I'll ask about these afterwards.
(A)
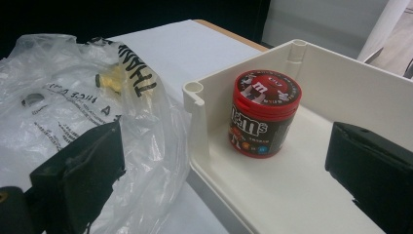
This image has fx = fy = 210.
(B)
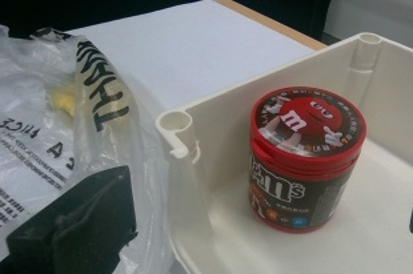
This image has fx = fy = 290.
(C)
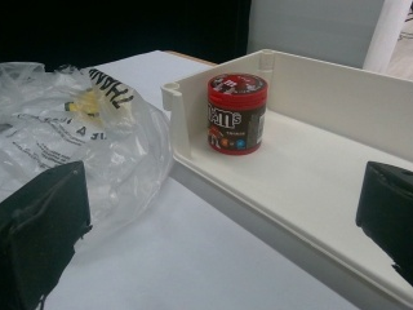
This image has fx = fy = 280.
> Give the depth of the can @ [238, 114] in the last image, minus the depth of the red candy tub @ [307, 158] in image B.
146 mm.
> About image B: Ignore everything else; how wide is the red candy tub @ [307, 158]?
About 56 mm.
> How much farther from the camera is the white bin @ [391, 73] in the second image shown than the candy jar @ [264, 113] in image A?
41 mm.
